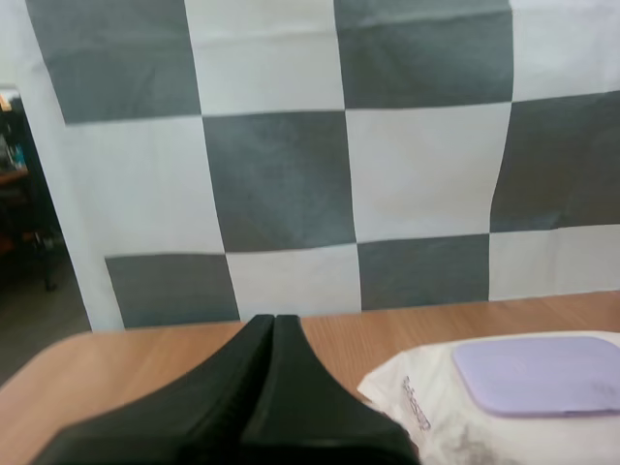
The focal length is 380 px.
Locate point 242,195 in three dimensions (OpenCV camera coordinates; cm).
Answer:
(-8.3, -4.1, 42.1)

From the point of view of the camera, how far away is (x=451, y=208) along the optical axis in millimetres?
425

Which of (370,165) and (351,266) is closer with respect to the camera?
(370,165)

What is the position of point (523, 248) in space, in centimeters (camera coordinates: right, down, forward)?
(24.1, 2.0, 43.6)

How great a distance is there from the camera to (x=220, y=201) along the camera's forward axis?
1.386ft

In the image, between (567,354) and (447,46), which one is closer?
(567,354)

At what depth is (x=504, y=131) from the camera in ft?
1.195

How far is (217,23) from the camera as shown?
0.360 metres

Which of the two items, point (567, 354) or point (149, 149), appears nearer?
point (567, 354)

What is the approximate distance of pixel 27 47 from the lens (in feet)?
1.229

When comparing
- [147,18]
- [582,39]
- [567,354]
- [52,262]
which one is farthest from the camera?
[52,262]

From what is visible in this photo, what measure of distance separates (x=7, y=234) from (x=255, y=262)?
112.49 inches

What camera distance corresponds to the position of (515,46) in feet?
1.091

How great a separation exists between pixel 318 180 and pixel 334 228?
5.8 cm

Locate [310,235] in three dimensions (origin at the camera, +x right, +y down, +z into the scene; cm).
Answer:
(-0.7, 0.5, 43.7)

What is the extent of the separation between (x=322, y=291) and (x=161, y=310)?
0.209m

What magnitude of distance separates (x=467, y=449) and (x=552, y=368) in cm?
7.8

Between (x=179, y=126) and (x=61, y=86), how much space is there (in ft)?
0.416

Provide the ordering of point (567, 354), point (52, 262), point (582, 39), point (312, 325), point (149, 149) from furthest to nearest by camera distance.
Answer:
point (52, 262) → point (312, 325) → point (149, 149) → point (582, 39) → point (567, 354)

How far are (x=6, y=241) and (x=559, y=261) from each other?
3.133m

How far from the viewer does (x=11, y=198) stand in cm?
245.5

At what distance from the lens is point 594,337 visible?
264mm

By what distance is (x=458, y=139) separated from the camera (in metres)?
0.376
